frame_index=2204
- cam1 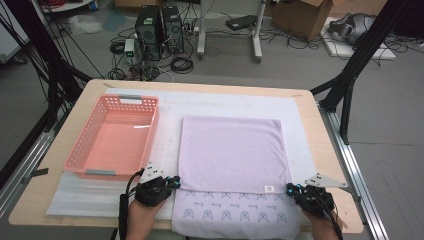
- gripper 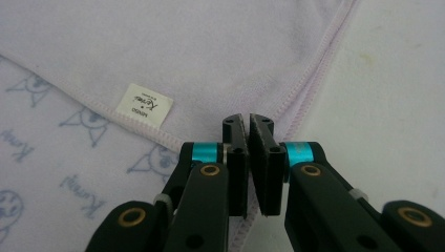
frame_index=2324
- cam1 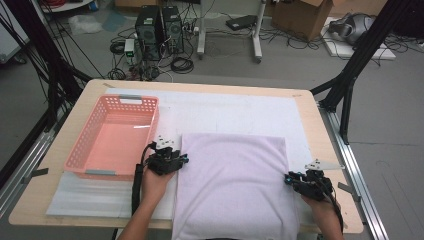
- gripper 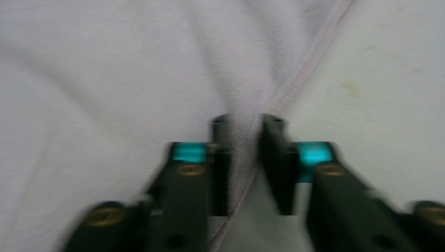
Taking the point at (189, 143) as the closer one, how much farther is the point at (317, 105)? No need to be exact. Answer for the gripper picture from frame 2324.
Around 4 cm deeper.
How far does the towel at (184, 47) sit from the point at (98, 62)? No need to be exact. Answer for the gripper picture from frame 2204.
Around 6 cm, point to point.
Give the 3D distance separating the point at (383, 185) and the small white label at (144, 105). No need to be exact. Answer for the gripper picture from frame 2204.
Roughly 13 cm in a straight line.
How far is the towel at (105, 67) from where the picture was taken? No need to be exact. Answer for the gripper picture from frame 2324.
Roughly 15 cm.
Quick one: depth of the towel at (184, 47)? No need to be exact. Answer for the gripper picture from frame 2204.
Looks like 16 cm.
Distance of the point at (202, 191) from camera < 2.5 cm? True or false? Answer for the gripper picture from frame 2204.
false
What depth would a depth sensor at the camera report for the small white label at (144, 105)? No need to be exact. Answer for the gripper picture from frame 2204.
Its depth is about 14 cm.
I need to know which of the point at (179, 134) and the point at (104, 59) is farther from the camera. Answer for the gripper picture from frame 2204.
Farther: the point at (104, 59)
